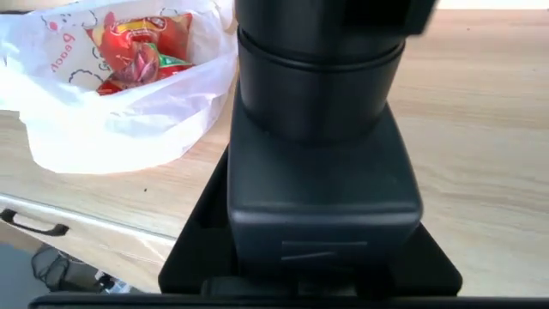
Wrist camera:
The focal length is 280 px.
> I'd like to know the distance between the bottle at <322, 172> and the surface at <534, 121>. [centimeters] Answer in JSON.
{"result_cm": 40.2}
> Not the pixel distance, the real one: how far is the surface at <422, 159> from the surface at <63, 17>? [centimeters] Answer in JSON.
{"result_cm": 49.4}
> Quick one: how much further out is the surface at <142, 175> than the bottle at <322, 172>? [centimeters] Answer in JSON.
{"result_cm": 26.3}
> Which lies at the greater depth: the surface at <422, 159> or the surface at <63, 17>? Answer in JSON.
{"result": "surface at <63, 17>"}
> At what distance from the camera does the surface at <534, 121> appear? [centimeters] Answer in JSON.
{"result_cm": 32.8}
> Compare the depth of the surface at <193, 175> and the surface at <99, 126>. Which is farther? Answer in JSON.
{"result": "surface at <193, 175>"}
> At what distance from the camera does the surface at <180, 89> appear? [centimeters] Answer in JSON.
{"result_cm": 29.8}
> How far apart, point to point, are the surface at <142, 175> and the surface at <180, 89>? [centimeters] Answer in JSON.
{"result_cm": 11.1}
